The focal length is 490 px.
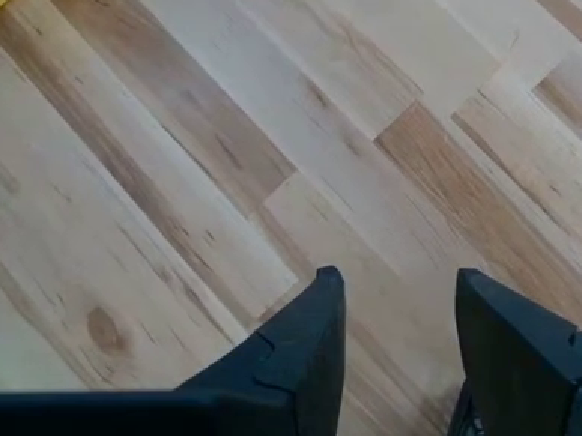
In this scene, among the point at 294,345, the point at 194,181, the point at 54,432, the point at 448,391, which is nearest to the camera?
the point at 54,432

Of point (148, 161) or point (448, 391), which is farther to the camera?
point (148, 161)

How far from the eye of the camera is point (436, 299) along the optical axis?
27.6 cm

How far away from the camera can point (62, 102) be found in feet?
1.104

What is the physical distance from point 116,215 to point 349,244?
14.7 cm

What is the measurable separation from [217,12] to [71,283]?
193 mm

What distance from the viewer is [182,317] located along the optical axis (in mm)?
307

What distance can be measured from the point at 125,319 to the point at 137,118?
0.413ft

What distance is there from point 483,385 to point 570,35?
0.877 feet

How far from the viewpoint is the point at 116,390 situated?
312 millimetres

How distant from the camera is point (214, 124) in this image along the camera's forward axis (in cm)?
31.4

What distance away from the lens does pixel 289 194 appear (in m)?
0.300

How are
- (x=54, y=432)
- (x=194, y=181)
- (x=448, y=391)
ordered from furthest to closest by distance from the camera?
(x=194, y=181) → (x=448, y=391) → (x=54, y=432)

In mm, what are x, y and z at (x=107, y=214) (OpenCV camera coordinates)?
(-112, -3, 323)

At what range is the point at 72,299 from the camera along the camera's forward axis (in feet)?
1.058

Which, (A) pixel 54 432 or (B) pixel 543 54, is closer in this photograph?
(A) pixel 54 432

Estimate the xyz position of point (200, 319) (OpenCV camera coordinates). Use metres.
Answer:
(-0.052, 0.061, 0.305)

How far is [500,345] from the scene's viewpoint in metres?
0.076

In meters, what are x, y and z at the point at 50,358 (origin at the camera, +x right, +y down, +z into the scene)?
(-0.145, 0.086, 0.322)

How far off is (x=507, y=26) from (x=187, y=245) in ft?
0.782

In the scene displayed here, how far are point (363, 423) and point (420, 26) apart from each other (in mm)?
241

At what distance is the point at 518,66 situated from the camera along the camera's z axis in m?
0.277

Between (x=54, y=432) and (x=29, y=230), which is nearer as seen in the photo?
(x=54, y=432)
